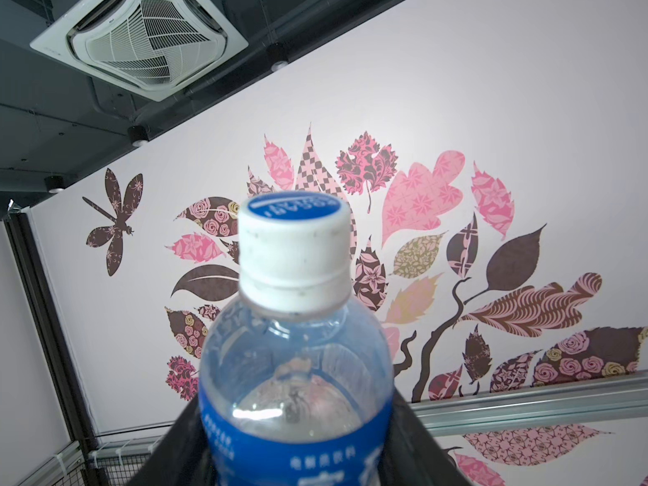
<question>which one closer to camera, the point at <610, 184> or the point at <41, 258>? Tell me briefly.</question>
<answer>The point at <610, 184> is the nearer one.</answer>
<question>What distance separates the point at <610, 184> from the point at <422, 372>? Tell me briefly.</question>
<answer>Close to 324mm.</answer>
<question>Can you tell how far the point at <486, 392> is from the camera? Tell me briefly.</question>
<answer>437mm or so.</answer>
